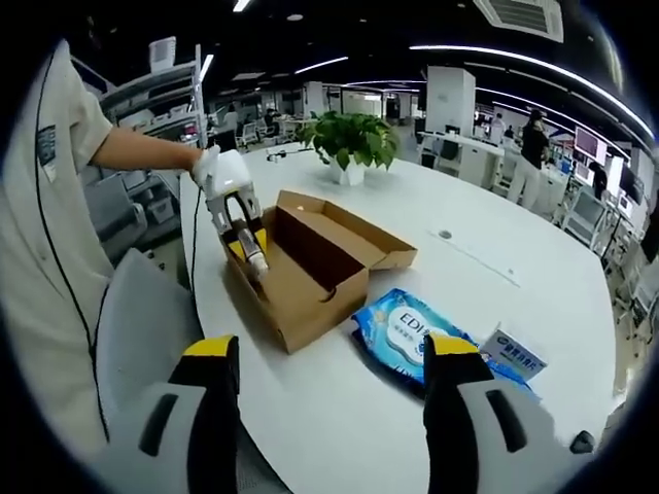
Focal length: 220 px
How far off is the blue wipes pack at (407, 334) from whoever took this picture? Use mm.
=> Roughly 266 mm from the viewpoint.
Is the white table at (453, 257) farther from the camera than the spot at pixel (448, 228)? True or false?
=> False
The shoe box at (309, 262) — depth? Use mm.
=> Looks like 440 mm.
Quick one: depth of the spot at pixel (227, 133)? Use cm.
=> About 239.5 cm.
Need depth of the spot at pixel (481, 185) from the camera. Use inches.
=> 95.7 in, roughly.
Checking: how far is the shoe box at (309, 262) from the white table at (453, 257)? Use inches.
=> Just about 13.1 in.
